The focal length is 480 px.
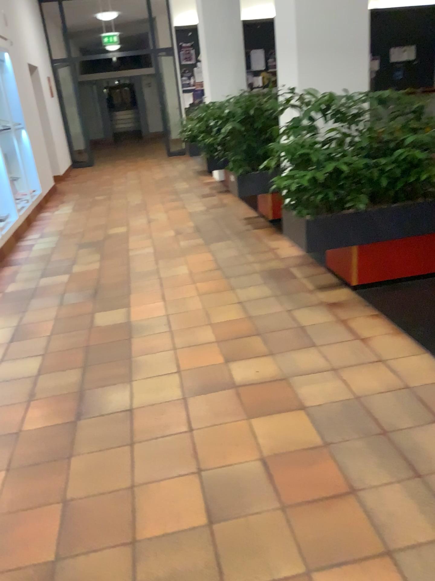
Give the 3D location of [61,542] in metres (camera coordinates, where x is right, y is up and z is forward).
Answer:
(-0.51, -0.85, 1.60)

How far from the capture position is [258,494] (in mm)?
1684

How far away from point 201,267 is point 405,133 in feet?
5.89

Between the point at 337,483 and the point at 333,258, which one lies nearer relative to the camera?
the point at 337,483

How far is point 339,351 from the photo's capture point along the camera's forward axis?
2.51m

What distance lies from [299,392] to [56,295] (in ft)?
7.43

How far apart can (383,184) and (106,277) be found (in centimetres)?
226

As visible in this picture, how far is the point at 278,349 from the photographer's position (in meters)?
2.59

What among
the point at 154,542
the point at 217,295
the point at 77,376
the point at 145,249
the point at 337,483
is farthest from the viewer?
the point at 145,249

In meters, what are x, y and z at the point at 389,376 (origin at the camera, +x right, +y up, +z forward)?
(0.81, -0.43, 2.24)

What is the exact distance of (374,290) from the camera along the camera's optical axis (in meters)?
3.17

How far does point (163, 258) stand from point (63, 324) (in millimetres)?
1273

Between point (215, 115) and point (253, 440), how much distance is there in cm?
366

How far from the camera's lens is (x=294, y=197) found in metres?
3.08

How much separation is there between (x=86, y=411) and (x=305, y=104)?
237 centimetres

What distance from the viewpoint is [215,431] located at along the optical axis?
2.03 m

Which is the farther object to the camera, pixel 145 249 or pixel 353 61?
pixel 145 249

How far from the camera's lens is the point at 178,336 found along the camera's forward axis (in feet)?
9.37

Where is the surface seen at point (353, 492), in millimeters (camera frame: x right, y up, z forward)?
(467, -709, 1645)

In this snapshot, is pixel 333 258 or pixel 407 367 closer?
pixel 407 367

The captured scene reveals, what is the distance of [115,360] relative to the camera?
105 inches

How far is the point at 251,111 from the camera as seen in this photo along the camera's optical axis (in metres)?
4.68

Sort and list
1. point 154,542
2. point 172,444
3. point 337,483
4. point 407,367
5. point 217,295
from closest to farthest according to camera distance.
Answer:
point 154,542, point 337,483, point 172,444, point 407,367, point 217,295
